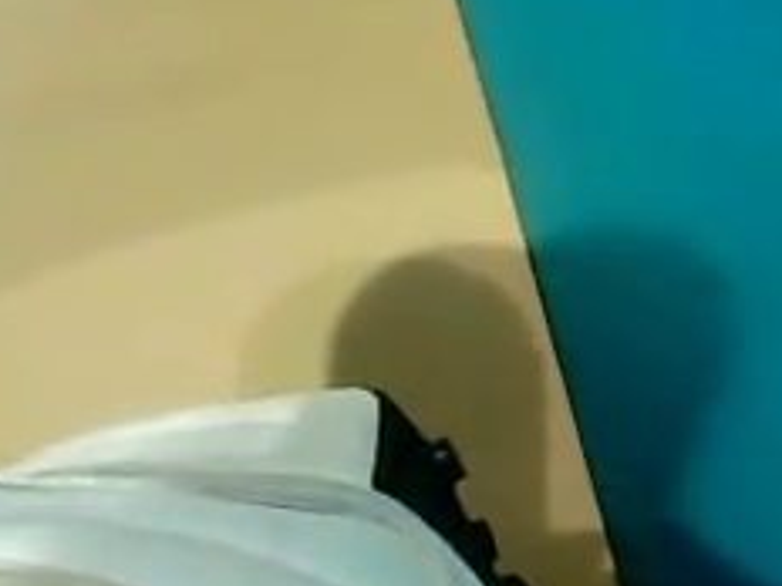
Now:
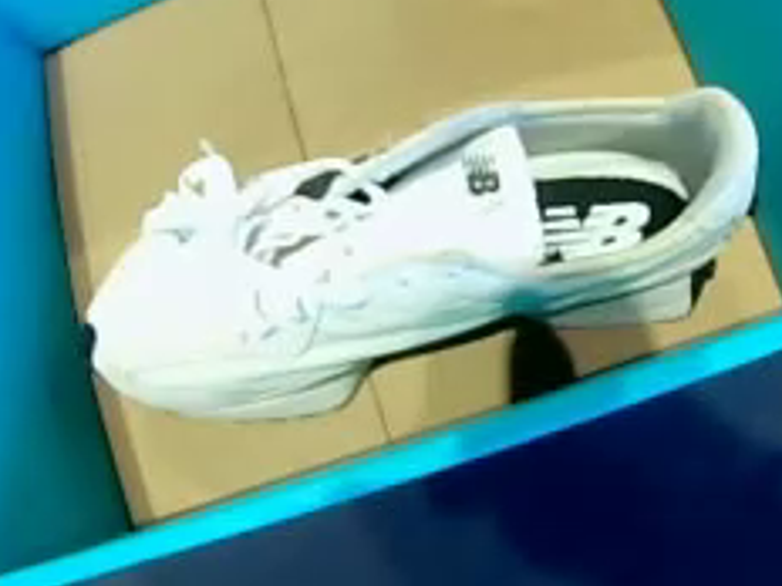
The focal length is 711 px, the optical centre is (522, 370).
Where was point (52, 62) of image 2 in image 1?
out of view
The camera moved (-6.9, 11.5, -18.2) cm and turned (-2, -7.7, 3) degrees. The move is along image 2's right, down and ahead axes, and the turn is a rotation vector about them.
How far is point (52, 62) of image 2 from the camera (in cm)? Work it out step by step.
Match in image 1: out of view, so can't triangulate
Estimated depth ≈ 32.6 cm
